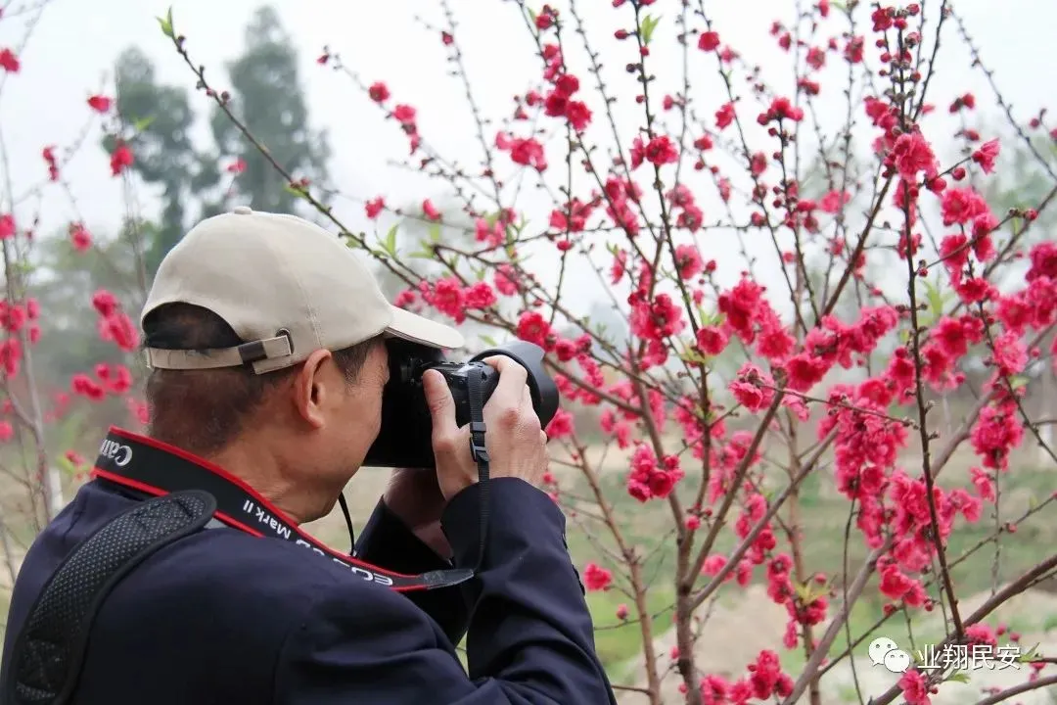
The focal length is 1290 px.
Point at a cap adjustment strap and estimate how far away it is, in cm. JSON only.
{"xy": [219, 355], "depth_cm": 98.5}
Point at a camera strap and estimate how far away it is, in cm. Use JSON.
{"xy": [243, 502], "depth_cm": 97.8}
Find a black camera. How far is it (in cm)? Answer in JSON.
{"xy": [414, 408], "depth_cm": 115.6}
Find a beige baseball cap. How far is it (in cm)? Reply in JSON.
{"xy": [279, 292], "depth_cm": 100.7}
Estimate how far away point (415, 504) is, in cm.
128.2
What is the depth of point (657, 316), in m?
1.710
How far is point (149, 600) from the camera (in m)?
0.899
